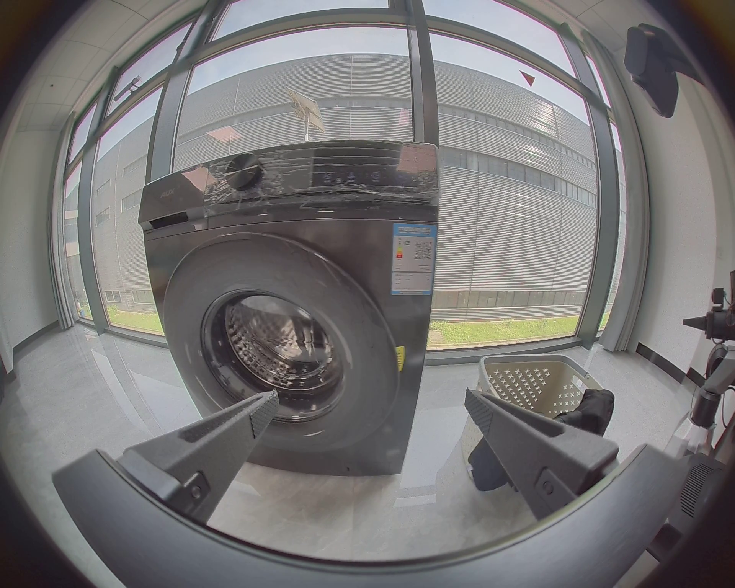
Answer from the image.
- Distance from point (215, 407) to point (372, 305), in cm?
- The real-world distance between point (372, 305) and point (215, 407) is approximately 44.7 centimetres.
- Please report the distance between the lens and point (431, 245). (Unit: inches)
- In camera coordinates, point (431, 245) has a depth of 11.3 inches.
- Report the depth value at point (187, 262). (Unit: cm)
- Seen from the camera, point (187, 262) lies at a depth of 25.4 centimetres.
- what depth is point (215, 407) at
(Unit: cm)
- From the lens, point (215, 407) is about 35.3 centimetres away.
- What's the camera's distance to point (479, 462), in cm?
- Looking through the camera, point (479, 462) is about 36.1 centimetres away.
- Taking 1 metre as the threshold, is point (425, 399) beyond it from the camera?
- no
